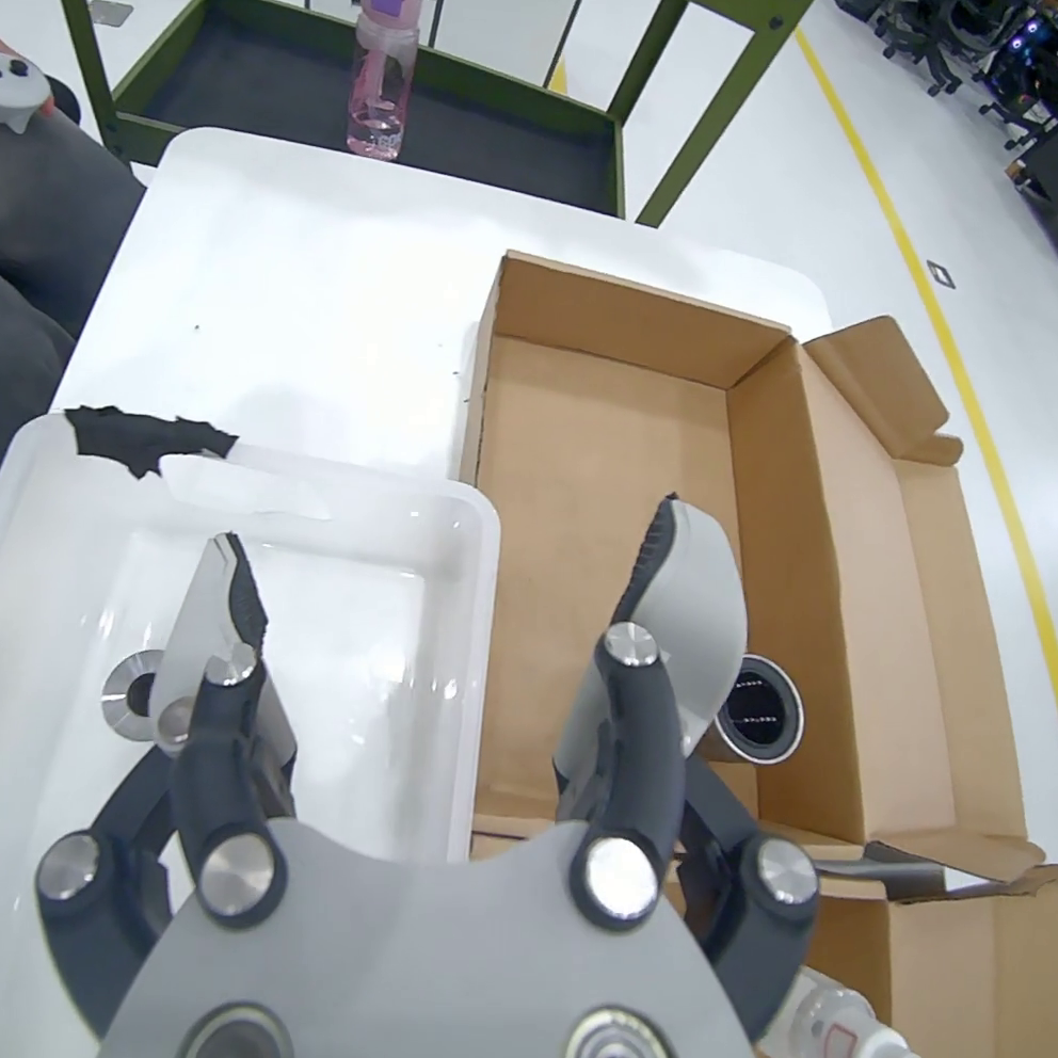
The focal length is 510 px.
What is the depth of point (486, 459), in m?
0.339
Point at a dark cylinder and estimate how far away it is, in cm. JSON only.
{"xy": [765, 723], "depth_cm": 24.6}
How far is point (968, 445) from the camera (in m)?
1.449
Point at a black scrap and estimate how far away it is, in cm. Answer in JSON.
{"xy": [144, 436], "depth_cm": 20.4}
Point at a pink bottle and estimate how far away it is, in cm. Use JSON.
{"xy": [382, 69], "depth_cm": 59.4}
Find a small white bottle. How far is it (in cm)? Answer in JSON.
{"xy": [844, 1050], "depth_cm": 16.0}
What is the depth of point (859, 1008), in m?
0.173
